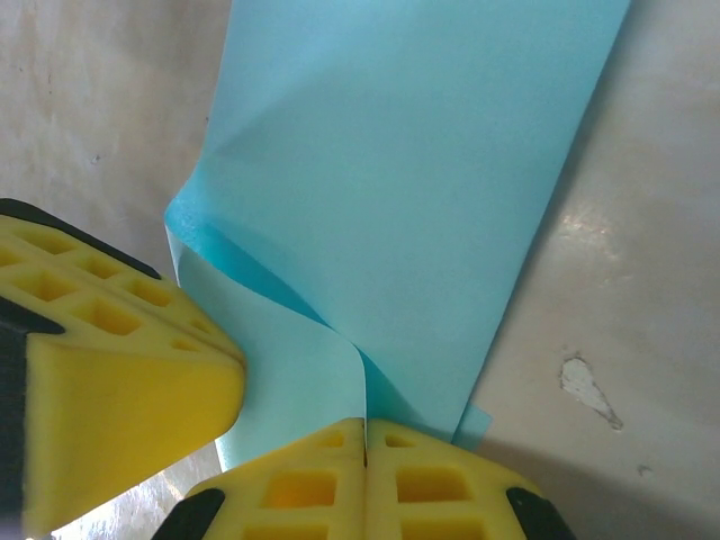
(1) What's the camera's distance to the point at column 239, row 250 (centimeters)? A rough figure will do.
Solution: The depth is 12cm.
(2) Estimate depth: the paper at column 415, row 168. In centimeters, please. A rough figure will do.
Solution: I'd say 9cm.
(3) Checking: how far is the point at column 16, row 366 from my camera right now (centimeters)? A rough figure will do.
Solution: The camera is 7cm from the point at column 16, row 366.
